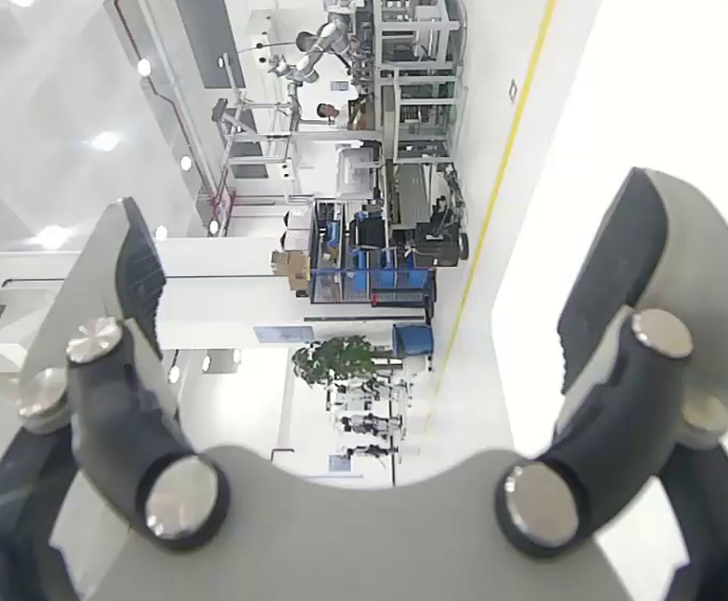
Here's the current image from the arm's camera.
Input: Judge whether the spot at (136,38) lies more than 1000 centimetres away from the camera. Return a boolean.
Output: False
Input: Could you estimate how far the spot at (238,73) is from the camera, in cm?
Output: 603 centimetres.
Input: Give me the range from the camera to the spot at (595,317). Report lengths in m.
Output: 0.10 metres.
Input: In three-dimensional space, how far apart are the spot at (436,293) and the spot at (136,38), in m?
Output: 4.94 metres.
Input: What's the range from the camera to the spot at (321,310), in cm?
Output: 616 centimetres.
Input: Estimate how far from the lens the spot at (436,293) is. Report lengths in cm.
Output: 578 centimetres.
